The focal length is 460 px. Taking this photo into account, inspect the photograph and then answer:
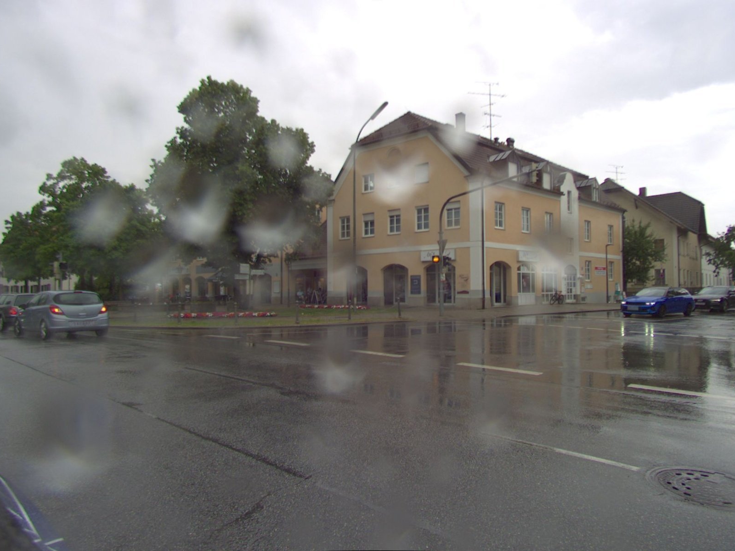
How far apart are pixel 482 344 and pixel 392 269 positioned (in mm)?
9262

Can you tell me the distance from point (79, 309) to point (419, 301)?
66.2 ft

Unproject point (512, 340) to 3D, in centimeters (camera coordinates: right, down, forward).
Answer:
(938, 406, 2925)

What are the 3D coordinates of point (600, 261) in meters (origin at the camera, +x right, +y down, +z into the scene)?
(19.33, -1.12, 37.50)

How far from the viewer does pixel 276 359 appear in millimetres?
38396

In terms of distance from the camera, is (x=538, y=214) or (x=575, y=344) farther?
(x=575, y=344)

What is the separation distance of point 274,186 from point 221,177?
4.09 m

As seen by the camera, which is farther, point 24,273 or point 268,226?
point 24,273

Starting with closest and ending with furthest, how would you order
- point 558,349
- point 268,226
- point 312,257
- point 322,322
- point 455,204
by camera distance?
point 322,322 → point 268,226 → point 455,204 → point 558,349 → point 312,257

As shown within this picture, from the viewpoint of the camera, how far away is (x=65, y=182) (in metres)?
48.1

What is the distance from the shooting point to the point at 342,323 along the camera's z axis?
20.2m

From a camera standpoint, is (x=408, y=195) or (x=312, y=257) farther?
(x=312, y=257)

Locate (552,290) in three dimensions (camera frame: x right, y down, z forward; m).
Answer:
(14.90, 1.22, 36.42)

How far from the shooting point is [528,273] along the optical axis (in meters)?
30.7

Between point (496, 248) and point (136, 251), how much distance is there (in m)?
28.6

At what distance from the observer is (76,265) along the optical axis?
36607 mm

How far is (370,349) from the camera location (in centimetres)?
3211

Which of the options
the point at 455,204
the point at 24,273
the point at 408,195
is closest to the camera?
the point at 455,204

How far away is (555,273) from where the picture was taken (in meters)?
33.0

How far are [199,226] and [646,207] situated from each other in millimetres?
49609

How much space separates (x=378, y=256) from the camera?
105 ft

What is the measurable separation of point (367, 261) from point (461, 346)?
911cm

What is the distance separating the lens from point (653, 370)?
39.6 m
